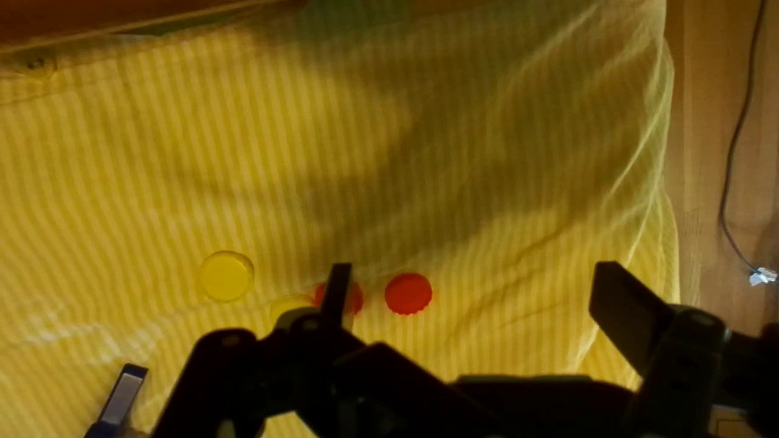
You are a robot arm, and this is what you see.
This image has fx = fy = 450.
What's the depth to the red chip located at x=409, y=291? Roughly is fine.
Answer:
0.29 meters.
For my lab report, what is the width of the red chip located at x=409, y=291? Roughly is fine.
Answer:
0.03 meters.
